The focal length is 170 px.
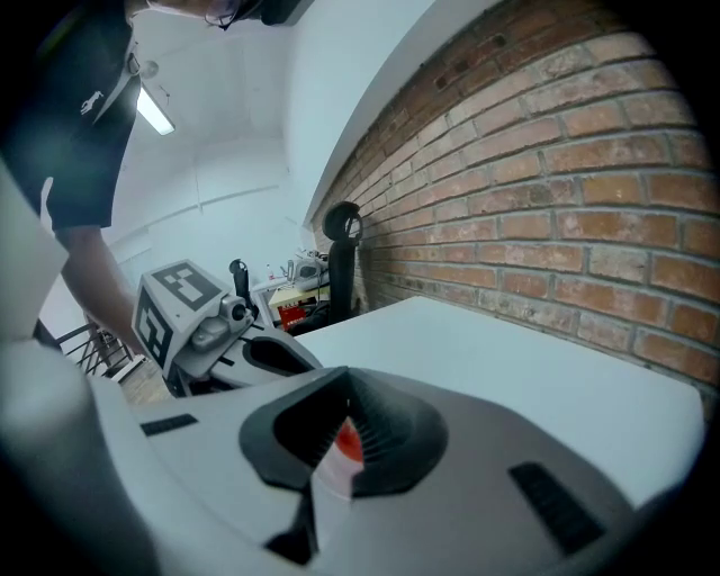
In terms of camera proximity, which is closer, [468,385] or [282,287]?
[468,385]

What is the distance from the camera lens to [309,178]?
1.096 meters

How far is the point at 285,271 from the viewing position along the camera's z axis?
2241mm

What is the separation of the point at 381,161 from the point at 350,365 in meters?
0.696

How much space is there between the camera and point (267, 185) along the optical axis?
199.8cm

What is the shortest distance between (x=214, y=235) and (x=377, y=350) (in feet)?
8.302

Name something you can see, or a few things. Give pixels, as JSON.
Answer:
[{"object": "apple", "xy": [350, 443]}]

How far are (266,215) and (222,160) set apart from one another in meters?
1.110

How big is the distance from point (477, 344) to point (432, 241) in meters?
0.320

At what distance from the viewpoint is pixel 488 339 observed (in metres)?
0.290

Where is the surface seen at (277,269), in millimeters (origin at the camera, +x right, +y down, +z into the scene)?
(-1056, -239, 2199)

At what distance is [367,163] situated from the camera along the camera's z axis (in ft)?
2.162

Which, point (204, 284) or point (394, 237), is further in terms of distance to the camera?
point (394, 237)

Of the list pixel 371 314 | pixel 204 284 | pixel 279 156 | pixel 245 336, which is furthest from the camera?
pixel 279 156

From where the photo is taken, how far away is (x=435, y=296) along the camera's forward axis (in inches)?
20.65

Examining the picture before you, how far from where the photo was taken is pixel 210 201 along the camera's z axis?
1742mm

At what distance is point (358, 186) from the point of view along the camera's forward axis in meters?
0.792

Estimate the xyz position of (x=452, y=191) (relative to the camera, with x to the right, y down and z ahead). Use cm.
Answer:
(24.8, -24.1, 36.5)
